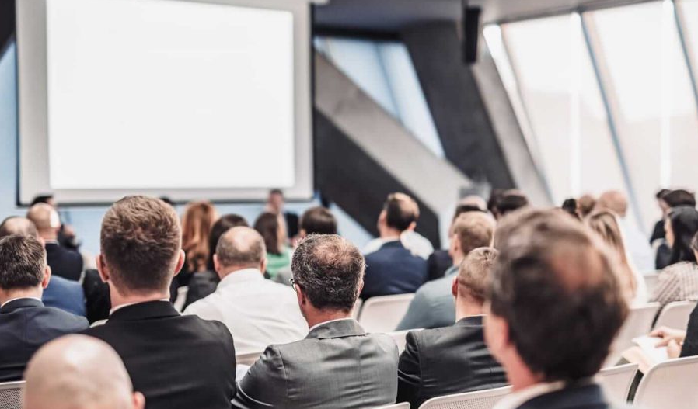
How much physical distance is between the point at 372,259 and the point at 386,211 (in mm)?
468

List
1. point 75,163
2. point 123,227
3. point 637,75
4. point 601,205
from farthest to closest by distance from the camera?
point 637,75, point 75,163, point 601,205, point 123,227

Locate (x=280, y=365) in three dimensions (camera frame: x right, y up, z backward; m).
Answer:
(-0.19, -0.45, -2.18)

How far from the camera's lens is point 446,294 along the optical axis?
11.4 feet

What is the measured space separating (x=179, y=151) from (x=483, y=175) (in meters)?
4.83

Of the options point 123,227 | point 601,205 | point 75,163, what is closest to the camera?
point 123,227

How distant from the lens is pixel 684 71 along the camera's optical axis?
9.46m

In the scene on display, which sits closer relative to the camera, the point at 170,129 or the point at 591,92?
the point at 170,129

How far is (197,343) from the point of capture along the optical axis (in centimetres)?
205

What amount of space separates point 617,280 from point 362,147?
922 cm

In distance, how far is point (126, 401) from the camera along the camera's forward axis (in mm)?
1167

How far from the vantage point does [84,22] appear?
23.6ft

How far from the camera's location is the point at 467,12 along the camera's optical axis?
9.43 meters

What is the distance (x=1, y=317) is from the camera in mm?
2576

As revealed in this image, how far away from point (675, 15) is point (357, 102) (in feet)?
13.2

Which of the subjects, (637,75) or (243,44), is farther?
(637,75)

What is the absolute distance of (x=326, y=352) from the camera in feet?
7.39

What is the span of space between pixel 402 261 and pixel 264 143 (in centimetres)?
389

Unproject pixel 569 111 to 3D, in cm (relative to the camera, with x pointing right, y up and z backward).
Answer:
(307, 130, -1078)

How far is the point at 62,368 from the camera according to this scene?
3.63 ft

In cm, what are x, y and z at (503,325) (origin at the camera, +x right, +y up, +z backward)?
(21, -17, -106)

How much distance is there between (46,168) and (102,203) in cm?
60

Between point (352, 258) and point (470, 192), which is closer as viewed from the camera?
point (352, 258)
